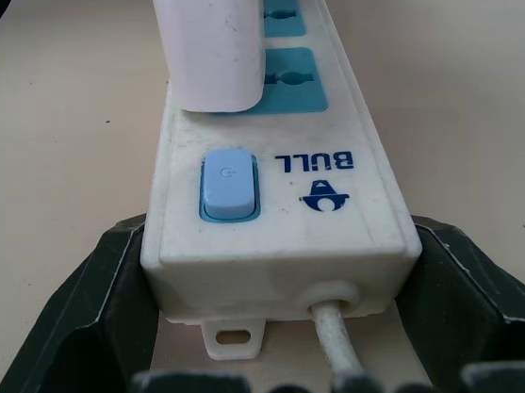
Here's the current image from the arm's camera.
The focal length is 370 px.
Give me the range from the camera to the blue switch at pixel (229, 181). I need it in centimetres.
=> Approximately 8.0 centimetres.
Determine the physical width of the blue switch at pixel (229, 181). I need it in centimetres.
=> It's about 1.1 centimetres across.
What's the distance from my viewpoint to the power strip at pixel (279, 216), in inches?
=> About 3.1 inches from the camera.
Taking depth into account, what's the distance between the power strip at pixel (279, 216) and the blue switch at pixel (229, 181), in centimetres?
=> Estimated: 1.3 centimetres.
